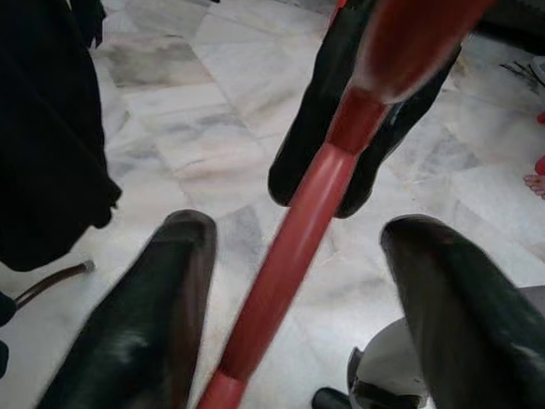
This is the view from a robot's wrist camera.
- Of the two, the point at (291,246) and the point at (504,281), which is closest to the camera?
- the point at (504,281)
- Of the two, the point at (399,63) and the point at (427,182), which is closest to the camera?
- the point at (399,63)
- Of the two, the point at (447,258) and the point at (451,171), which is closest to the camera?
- the point at (447,258)
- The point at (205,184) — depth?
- 1.056 m
